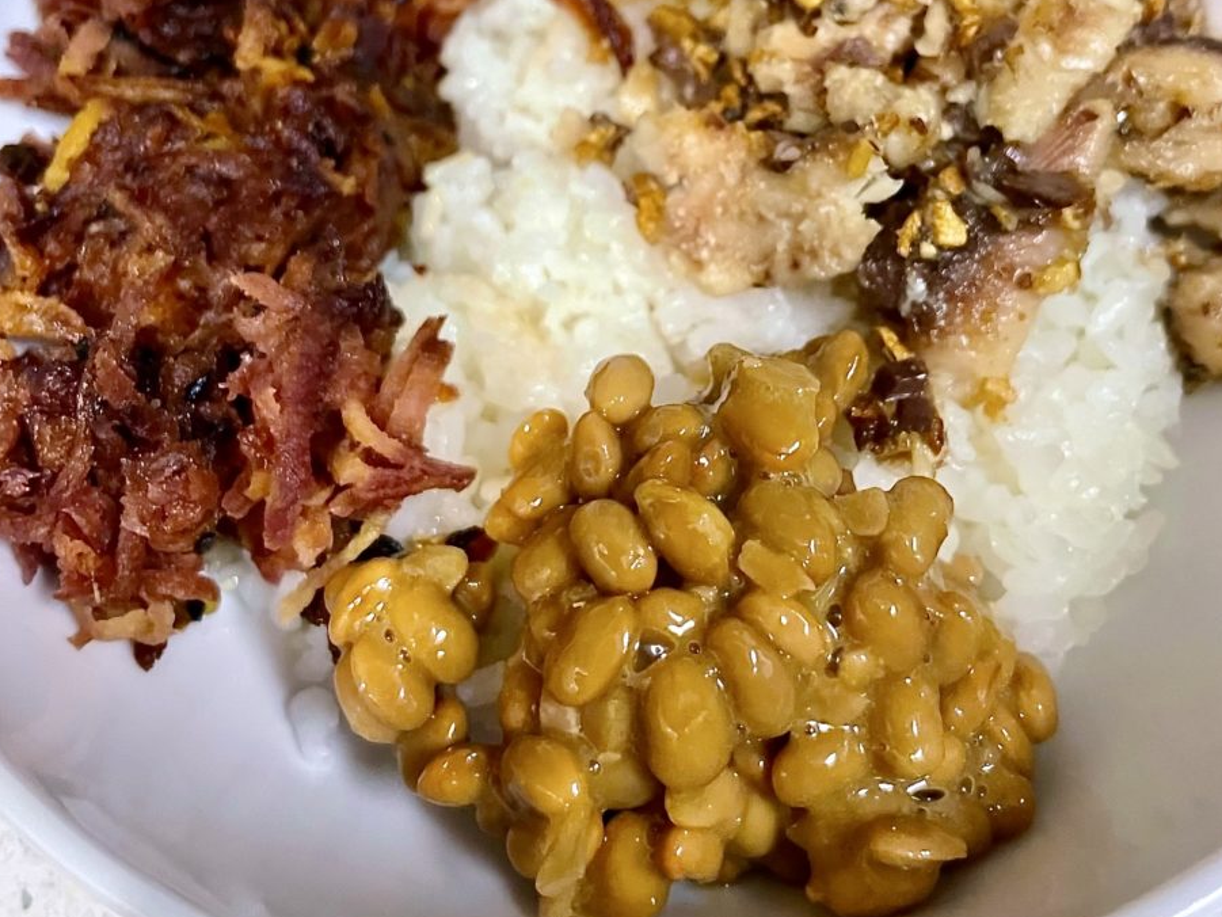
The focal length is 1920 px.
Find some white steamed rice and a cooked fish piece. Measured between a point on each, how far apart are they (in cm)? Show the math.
White steamed rice: pixel (617, 296), depth ≈ 23.2 cm
Cooked fish piece: pixel (749, 204), depth ≈ 22.5 cm
Offset across the image ≈ 1.9 cm
Depth offset = 23.2 − 22.5 = 0.7 cm
Straight-line distance = √(offset across the image² + depth offset²) = √(1.9² + 0.7²) = 2.0 cm
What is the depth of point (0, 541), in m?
0.20
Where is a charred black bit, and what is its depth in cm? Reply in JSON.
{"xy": [897, 408], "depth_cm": 21.2}
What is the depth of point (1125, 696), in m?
0.20
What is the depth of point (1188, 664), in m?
0.20
